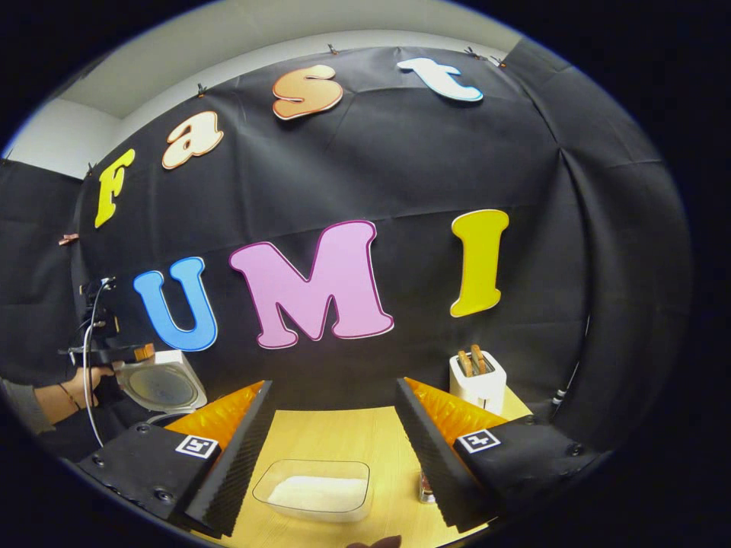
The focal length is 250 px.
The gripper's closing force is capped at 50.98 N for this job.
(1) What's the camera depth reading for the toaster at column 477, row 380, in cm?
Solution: 49.7 centimeters
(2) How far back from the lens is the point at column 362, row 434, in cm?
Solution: 55.6 centimeters
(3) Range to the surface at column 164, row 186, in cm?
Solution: 49.9 centimeters
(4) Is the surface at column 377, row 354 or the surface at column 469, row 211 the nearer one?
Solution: The surface at column 469, row 211
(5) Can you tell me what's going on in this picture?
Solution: A gripper with orange-and-black fingers faces a table holding a few kitchen items, with a black cloth backdrop behind it decorated with colourful letters and a person's hand at the left.
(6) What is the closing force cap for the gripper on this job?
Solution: 50.98 N
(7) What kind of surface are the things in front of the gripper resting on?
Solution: A light wooden tabletop
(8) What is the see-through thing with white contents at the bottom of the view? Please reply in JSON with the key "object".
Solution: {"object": "clear container"}
